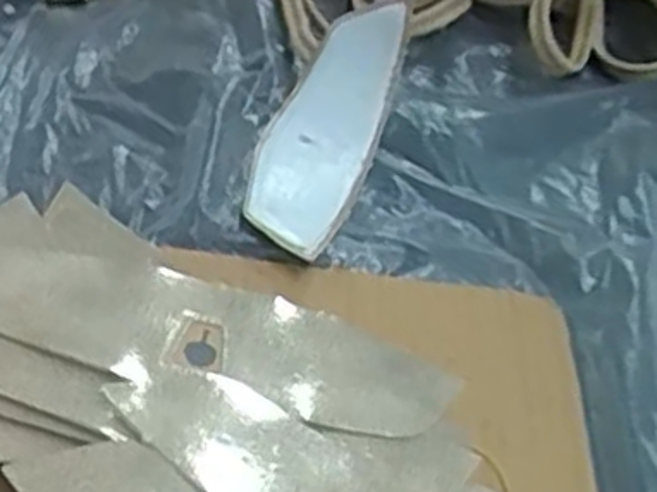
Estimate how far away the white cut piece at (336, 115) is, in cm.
45.7
